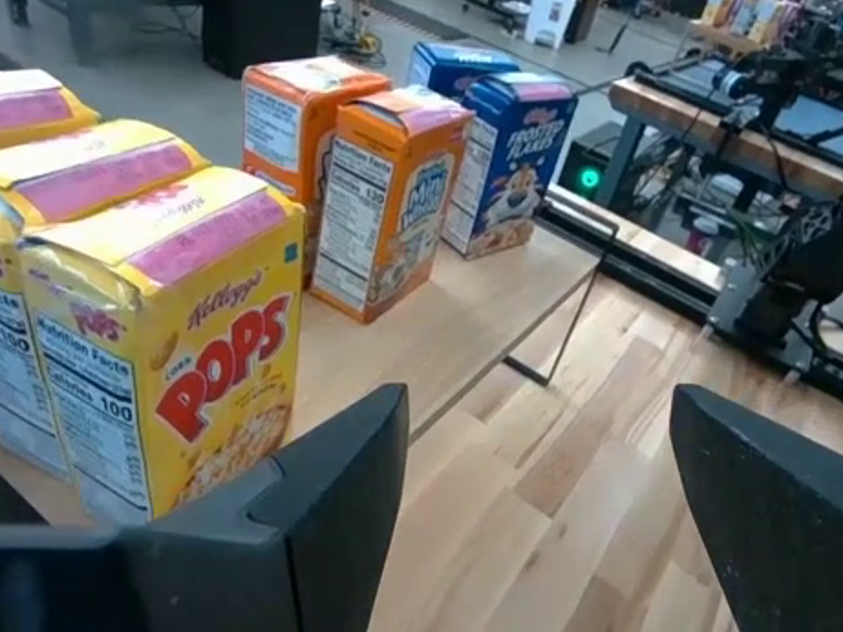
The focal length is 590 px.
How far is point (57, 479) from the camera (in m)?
0.227
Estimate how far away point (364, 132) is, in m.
0.287
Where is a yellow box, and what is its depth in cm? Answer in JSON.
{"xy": [163, 298], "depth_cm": 16.0}
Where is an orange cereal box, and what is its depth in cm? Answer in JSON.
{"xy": [403, 128], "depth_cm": 28.3}
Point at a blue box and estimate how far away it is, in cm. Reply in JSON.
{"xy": [520, 103], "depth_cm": 37.4}
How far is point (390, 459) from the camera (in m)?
0.091
